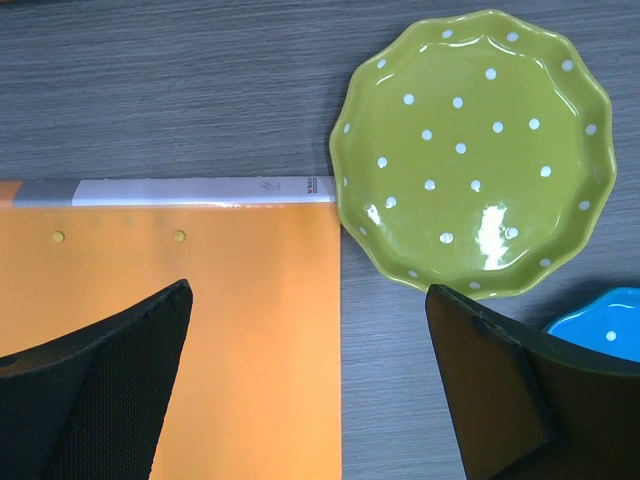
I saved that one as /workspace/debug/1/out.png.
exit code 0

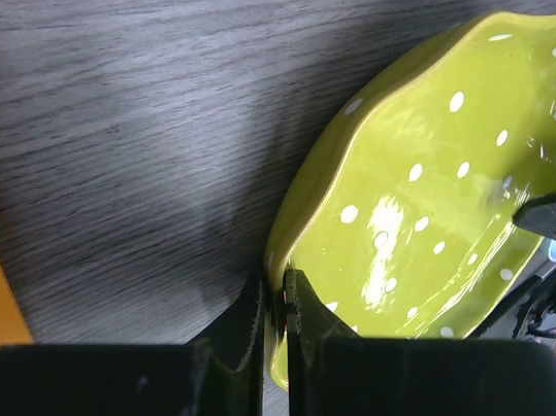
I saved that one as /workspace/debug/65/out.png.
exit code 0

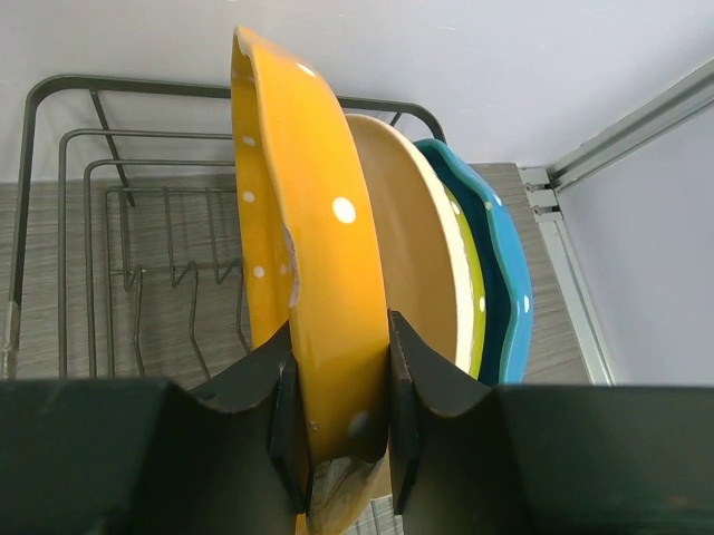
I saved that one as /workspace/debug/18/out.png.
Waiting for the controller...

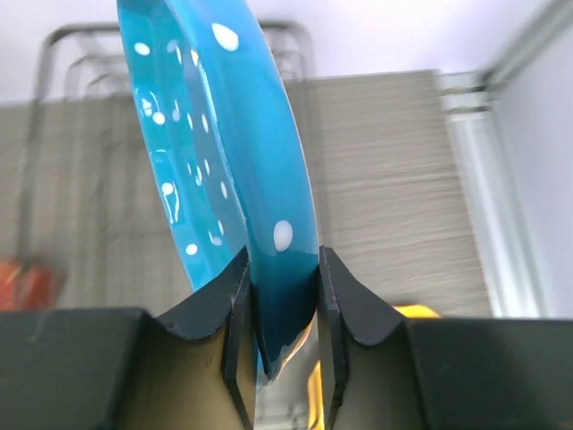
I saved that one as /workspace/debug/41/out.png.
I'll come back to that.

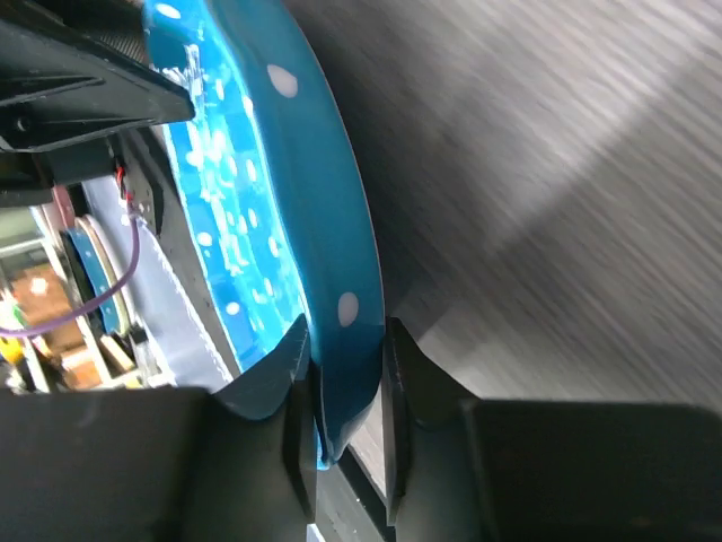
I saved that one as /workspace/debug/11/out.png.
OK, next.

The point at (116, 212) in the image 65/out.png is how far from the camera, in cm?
10.6cm
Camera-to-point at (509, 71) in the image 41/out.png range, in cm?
50.4cm
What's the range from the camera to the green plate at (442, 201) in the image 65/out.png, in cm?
19.0cm
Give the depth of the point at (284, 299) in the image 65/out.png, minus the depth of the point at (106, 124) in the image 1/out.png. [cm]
-16.0cm
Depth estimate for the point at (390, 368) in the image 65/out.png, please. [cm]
3.3cm
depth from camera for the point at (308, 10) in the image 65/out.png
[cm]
11.7cm
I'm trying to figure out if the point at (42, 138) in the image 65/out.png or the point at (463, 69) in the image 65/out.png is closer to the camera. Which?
the point at (42, 138) in the image 65/out.png
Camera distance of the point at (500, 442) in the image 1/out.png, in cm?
9.3cm
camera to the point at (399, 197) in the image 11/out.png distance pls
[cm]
14.4cm
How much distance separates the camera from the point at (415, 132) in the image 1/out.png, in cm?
27.7cm
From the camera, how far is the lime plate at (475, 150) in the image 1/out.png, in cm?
27.8cm
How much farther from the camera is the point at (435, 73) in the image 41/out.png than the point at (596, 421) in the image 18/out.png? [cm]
48.9cm
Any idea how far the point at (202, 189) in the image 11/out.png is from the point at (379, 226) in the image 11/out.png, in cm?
12.5cm
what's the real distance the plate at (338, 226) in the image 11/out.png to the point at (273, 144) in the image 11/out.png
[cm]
2.3cm
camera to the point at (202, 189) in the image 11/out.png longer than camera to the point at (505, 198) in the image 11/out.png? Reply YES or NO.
YES
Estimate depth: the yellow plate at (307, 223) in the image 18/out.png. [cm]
9.5cm
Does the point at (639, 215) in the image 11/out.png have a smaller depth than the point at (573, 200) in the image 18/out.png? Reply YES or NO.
YES
